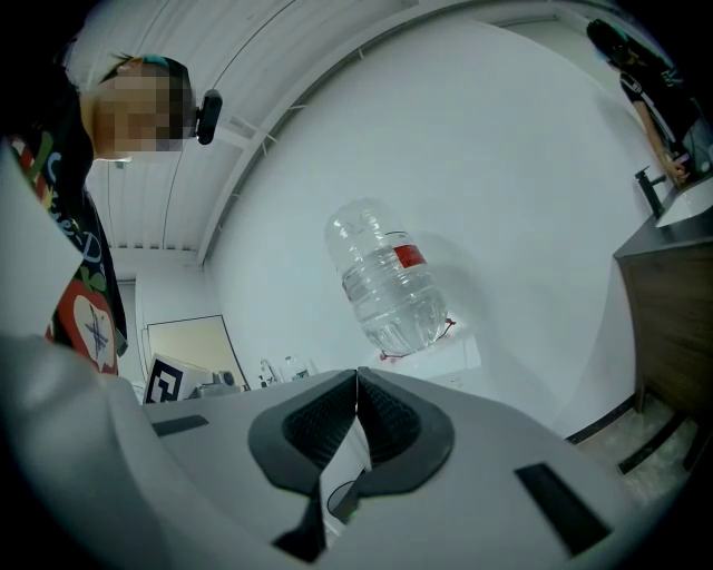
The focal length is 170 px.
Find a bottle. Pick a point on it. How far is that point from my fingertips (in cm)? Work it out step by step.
Where the fingertips would meet: at (346, 363), depth ≈ 10.7 cm
Bottle: at (394, 297), depth ≈ 36.8 cm
Forward = object depth − fingertip depth = 36.8 − 10.7 = 26.1 cm
Right of the fingertips ≈ 9.1 cm
Down from the fingertips ≈ -2.3 cm
Straight-line distance = √(forward² + right² + down²) = √(26.1² + 9.1² + (-2.3)²) = 27.7 cm
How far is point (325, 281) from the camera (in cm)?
85.8
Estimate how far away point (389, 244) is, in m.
0.397
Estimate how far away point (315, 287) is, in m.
0.896
